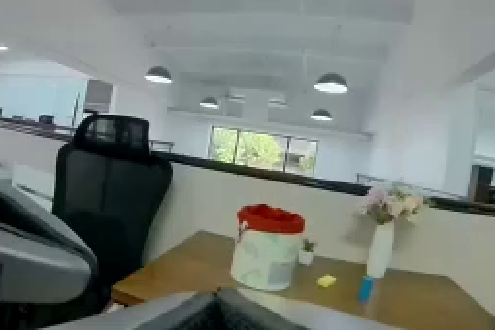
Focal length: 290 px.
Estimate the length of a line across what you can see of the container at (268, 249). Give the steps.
True span ≈ 18.3 cm
Opposite edges: (235, 244), (303, 252)
Span in pixels = √((303 − 235)² + (252 − 244)²) = 68 px
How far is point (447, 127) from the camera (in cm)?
298.2
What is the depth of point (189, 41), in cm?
572.3
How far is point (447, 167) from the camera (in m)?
2.910
